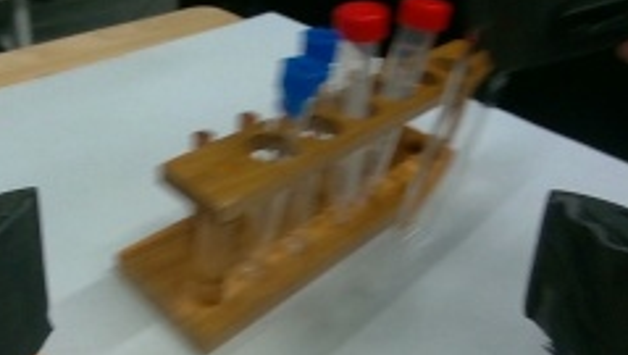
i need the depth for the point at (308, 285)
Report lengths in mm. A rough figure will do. Roughly 298 millimeters
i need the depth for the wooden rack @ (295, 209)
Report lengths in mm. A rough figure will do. Roughly 280 millimeters
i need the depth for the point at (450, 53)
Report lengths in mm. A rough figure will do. Roughly 360 millimeters
